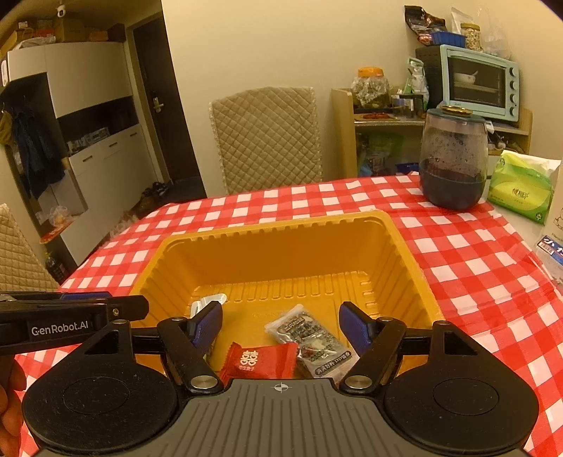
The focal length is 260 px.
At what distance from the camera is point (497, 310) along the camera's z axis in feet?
0.673

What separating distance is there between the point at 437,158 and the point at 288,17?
1.071 m

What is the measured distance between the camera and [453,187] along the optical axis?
0.345 metres

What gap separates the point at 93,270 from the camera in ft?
1.293

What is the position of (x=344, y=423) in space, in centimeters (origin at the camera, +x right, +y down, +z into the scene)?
(1.3, 3.7, 4.3)

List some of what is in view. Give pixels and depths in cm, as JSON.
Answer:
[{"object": "yellow tray", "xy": [282, 246], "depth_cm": 29.7}]

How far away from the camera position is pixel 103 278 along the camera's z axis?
37.0 centimetres

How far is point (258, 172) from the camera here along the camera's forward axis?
3.529 feet

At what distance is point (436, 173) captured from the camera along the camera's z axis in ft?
1.173

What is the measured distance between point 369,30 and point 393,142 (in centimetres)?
58.8

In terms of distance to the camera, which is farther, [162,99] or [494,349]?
[162,99]

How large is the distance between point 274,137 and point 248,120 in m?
0.129

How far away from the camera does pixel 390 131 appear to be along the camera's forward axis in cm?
114.5

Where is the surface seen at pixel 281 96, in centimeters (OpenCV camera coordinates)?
(0.1, -57.9, 92.9)

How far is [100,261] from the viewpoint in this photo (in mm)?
414

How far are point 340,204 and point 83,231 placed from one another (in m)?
2.176

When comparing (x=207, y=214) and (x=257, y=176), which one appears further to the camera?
(x=257, y=176)

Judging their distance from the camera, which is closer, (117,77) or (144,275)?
(144,275)
